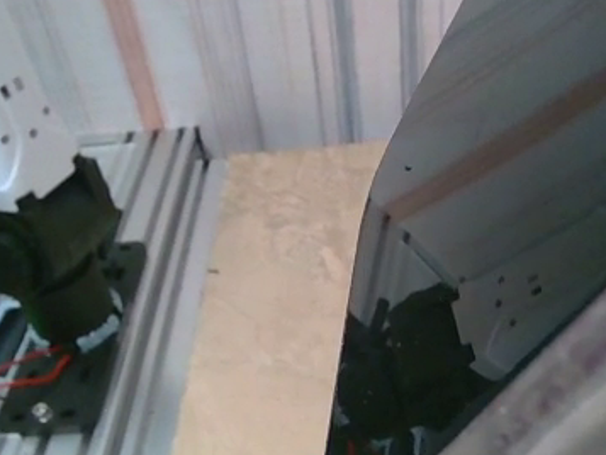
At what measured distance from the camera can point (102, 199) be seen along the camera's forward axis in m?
0.484

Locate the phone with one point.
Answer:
[552, 189]

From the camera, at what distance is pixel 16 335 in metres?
0.552

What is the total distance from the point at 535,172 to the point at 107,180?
2.278ft

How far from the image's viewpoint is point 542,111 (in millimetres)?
66

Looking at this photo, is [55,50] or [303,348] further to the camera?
[55,50]

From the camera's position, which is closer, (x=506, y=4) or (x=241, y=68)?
(x=506, y=4)

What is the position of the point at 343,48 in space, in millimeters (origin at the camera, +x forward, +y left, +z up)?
(730, -45, 192)

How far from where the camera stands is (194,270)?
591 mm

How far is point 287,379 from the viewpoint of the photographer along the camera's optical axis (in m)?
0.476

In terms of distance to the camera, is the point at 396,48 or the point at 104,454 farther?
the point at 396,48

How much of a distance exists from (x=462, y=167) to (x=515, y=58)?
1.2 centimetres

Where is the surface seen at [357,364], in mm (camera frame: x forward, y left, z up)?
(81, -7, -17)

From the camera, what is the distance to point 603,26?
6.1cm

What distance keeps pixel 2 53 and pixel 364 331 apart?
378mm

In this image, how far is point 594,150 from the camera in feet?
0.211

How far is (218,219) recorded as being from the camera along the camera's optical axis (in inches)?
25.39

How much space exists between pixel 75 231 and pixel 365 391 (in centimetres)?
41.4
